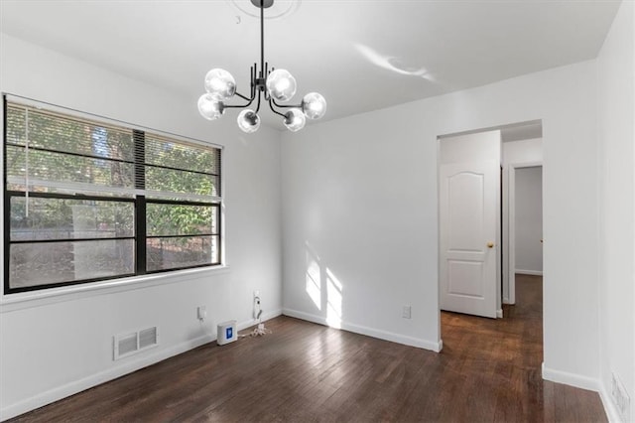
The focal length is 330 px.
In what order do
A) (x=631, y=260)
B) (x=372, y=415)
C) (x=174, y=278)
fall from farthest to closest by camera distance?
(x=174, y=278), (x=372, y=415), (x=631, y=260)

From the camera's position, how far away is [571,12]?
199cm

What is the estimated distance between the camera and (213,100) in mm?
1790

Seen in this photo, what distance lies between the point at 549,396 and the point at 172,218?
11.9ft

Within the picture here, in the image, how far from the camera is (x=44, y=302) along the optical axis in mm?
2408

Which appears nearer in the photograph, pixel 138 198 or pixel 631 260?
pixel 631 260

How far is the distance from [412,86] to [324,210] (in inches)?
70.3

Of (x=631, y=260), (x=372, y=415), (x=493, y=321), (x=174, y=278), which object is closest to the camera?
(x=631, y=260)

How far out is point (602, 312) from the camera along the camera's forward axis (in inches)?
95.0

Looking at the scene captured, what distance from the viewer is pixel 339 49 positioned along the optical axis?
244 centimetres

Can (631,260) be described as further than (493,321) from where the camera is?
No

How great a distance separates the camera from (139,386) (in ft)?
8.68

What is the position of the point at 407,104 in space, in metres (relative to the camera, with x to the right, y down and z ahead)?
(0.97, -1.15, 3.53)

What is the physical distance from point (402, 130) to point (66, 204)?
3.20m

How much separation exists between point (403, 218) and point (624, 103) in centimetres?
200

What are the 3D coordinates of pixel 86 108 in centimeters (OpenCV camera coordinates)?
(-189, -84, 268)

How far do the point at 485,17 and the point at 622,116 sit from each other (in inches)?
39.1

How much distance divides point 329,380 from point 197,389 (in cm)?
106

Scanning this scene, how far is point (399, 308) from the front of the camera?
11.7ft

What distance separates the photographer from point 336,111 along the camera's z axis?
3.80 m

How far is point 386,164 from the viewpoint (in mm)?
3672

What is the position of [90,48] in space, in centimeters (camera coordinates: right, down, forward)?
(-170, -122, 245)
